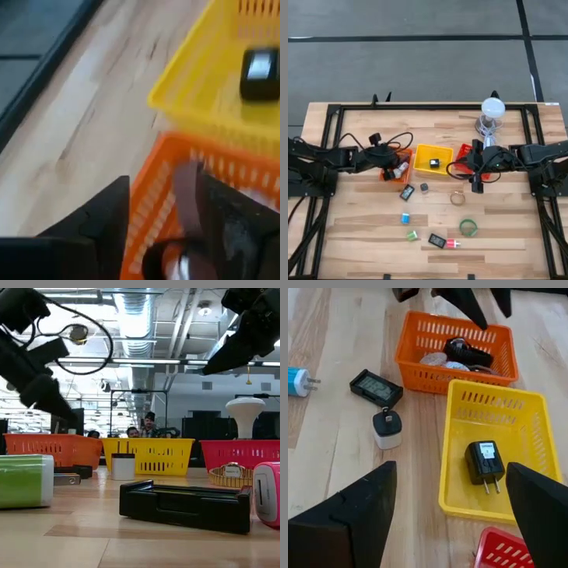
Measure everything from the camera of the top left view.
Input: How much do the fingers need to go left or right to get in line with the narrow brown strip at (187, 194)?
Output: 19 millimetres to the right.
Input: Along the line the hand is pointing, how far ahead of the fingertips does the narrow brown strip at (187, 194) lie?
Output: Approximately 45 millimetres.
